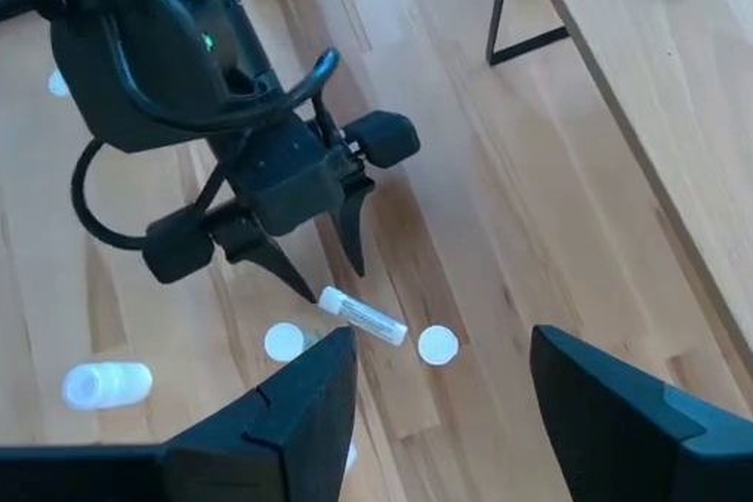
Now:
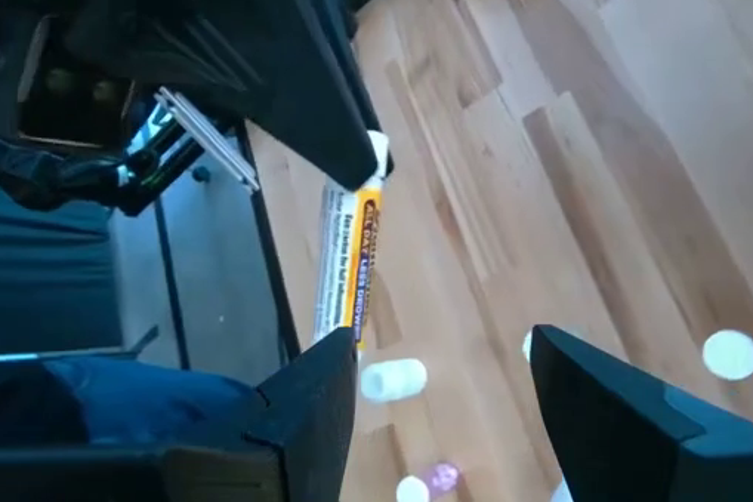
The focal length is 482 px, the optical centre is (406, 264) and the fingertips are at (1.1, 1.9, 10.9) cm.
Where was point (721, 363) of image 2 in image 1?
[430, 352]
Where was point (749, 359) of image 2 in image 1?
[449, 348]
